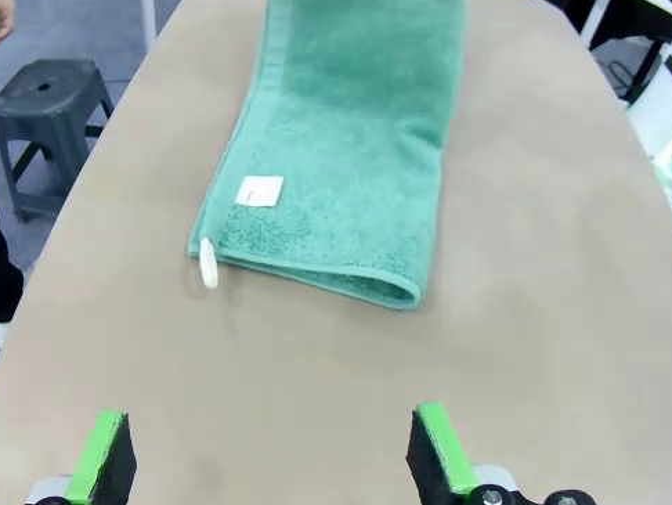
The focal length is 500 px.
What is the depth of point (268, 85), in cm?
42.1
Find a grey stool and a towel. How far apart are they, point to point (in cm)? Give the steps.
Grey stool: pixel (44, 94), depth: about 116.8 cm
Towel: pixel (349, 122), depth: about 41.2 cm
Offset in the image plane: about 75.0 cm
Depth offset = 116.8 - 41.2 = 75.6 cm
Distance = sqrt(offset in the image plane^2 + depth offset^2) = sqrt(75.0^2 + 75.6^2) = 106.5 cm
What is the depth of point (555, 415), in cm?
29.8
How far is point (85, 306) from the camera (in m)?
0.323
